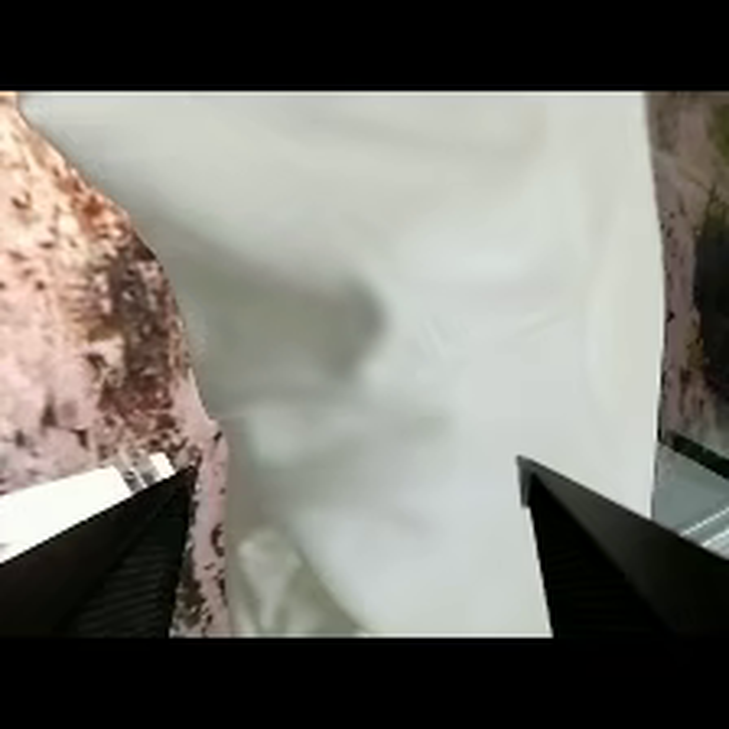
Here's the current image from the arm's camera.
The z-distance from the camera to the point at column 125, row 398 is 22.8 centimetres.
Of the point at column 245, row 584 and the point at column 398, row 574, the shallower in depth is the point at column 245, row 584.
The distance from the camera to the point at column 30, row 506 is 22.2 centimetres.
As far as I can tell, the point at column 92, row 476 is 23.0 centimetres from the camera.
The real-world distance between the point at column 398, row 574 and the point at column 245, row 584 is approximately 7.3 centimetres.
The camera sees the point at column 125, row 284 at a depth of 21.5 centimetres.
The point at column 125, row 284 lies at a distance from the point at column 30, row 506 of about 6.9 centimetres.
The camera is separated from the point at column 138, row 382 by 22.8 centimetres.
